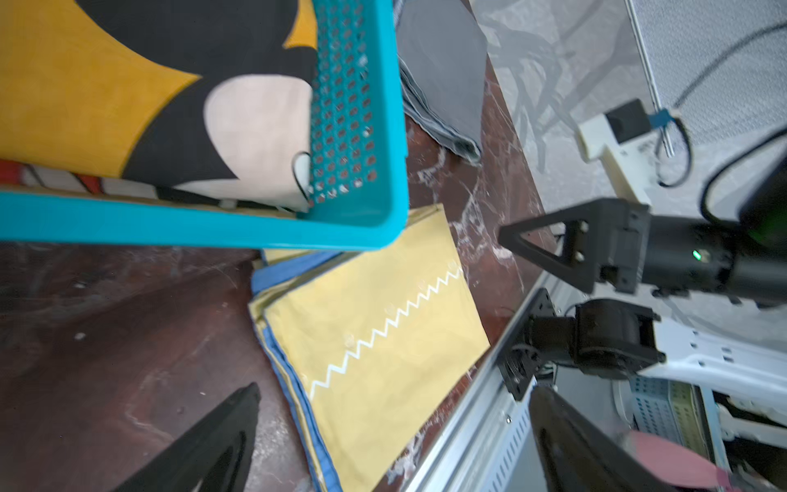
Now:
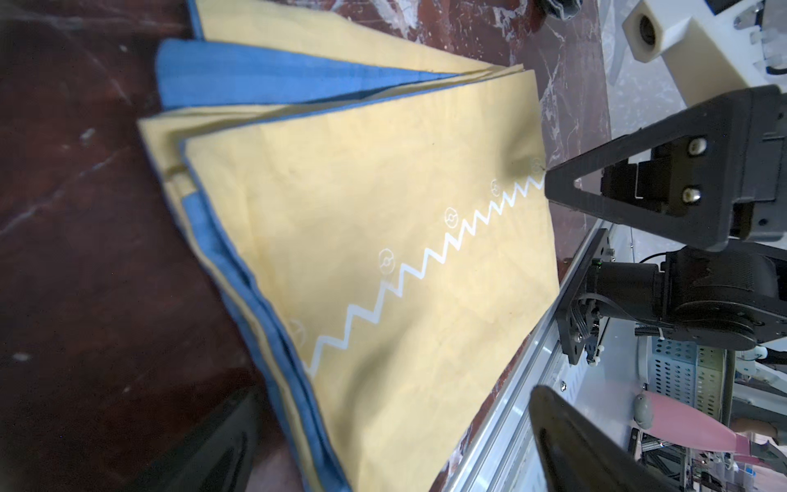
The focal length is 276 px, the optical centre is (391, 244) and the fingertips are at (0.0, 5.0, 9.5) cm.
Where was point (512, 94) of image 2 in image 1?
[427, 228]
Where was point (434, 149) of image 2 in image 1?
[374, 275]
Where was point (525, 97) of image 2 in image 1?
[437, 227]
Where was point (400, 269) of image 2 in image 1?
[357, 343]
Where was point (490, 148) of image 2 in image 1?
[416, 262]
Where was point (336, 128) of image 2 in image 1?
[319, 283]
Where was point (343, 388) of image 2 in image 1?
[327, 409]
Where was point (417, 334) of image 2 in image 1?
[371, 379]
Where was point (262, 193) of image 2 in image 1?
[288, 320]
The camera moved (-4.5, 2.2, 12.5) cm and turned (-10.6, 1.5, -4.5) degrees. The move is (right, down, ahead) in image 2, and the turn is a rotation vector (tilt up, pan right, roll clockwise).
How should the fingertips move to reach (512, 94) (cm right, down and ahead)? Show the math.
Same point in image 1: (427, 228)
Lens distortion: small
With the camera's turn undone = (427, 228) rotated by (10.6, -1.5, 4.5) degrees = (424, 178)
Disparity in x = 424 - 512 = -88 px
Pixels from centre = 424 - 391 = 33 px
Depth = (focal length * move right - pixels from centre * move ahead) / disparity = (276 * (-4.5) - 33 * 12.5) / (-88) = (-1242 - 412.5) / (-88) = -1654.5 / (-88) = 18.8 cm
Right of the camera ≈ 8.3 cm
Down from the camera ≈ -9.6 cm
From the fingertips = (right, down, depth) - fingertips = (8.3, -9.6, 18.8) - (0.0, 5.0, 9.5) = (8.3, -14.6, 9.3) cm
Between the fingers? no
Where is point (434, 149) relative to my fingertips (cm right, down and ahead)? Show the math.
Same point in image 1: (374, 275)
Lens distortion: small, but non-square pixels can throw off triangulation
Depth ≈ 14.5 cm
Right of the camera ≈ 2.3 cm
Down from the camera ≈ -4.7 cm
From the fingertips = (right, down, depth) - fingertips = (2.3, -4.7, 14.5) - (0.0, 5.0, 9.5) = (2.3, -9.7, 5.0) cm
Between the fingers? no
